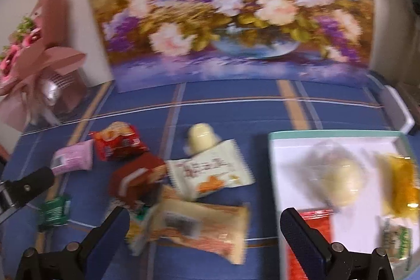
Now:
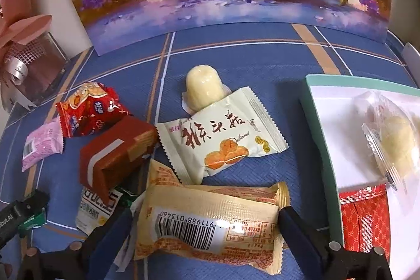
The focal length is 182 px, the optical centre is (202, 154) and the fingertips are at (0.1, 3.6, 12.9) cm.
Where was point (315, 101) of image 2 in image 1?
[277, 151]
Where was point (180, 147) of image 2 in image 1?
[182, 177]
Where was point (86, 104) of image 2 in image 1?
[117, 139]
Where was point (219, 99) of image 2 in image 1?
[210, 148]
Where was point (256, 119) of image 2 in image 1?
[234, 162]
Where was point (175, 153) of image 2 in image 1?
[179, 181]
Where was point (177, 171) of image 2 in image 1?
[180, 192]
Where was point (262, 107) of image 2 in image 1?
[239, 154]
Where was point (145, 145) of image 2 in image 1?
[160, 174]
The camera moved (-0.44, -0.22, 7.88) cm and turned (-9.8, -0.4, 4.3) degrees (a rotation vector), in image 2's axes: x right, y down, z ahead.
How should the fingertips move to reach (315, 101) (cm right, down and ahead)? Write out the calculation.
Match in image 1: (277, 151)
Lens distortion: too large to triangulate
Depth ~ 14.3 cm
Right of the camera ~ 10.7 cm
Down from the camera ~ -5.0 cm
From the fingertips = (right, down, depth) - fingertips = (10.7, -5.0, 14.3) - (0.1, 3.6, 12.9) = (10.6, -8.6, 1.4) cm
Would the fingertips close on that exact spot? no
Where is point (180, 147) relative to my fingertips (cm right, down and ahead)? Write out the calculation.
Match in image 1: (182, 177)
Lens distortion: small
With the camera's turn undone = (182, 177) rotated by (9.8, 0.4, -4.3) degrees = (184, 147)
Parallax in x = 184 - 180 = 4 px, too small to triangulate
Depth ~ 13.6 cm
Right of the camera = (x - centre x) * depth / focal length = (180 - 202) * 13.6 / 182 = -1.6 cm
Down from the camera = (y - centre y) * depth / focal length = (147 - 154) * 13.6 / 182 = -0.5 cm
From the fingertips = (right, down, depth) - fingertips = (-1.6, -0.5, 13.6) - (0.1, 3.6, 12.9) = (-1.7, -4.1, 0.7) cm
Would the fingertips close on that exact spot? no
